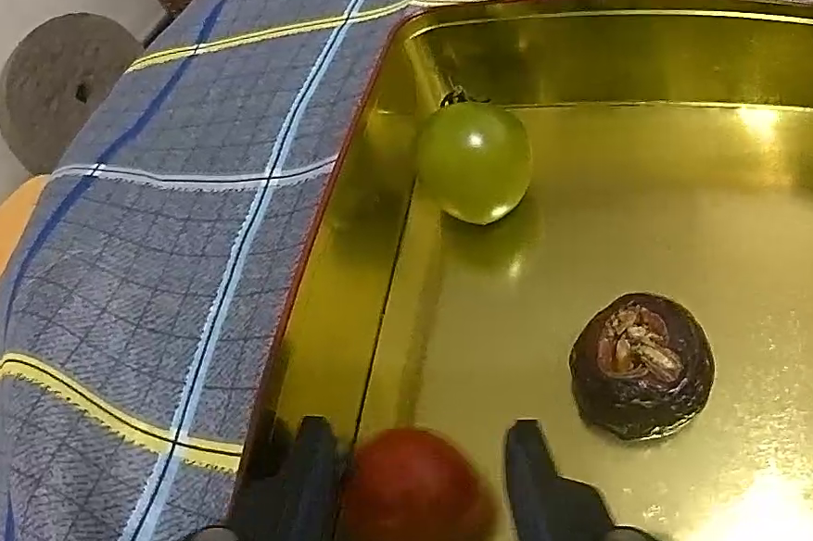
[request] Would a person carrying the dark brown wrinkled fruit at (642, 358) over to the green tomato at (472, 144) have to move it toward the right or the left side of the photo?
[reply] Left.
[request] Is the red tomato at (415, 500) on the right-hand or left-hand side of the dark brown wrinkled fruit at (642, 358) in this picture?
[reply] Left.
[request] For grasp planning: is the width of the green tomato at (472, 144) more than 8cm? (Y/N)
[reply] N.
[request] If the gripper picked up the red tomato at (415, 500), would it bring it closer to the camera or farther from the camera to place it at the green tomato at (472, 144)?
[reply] Farther.
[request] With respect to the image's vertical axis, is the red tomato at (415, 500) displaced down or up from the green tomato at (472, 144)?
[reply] Down.
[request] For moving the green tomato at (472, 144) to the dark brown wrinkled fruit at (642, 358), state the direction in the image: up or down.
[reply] Down.
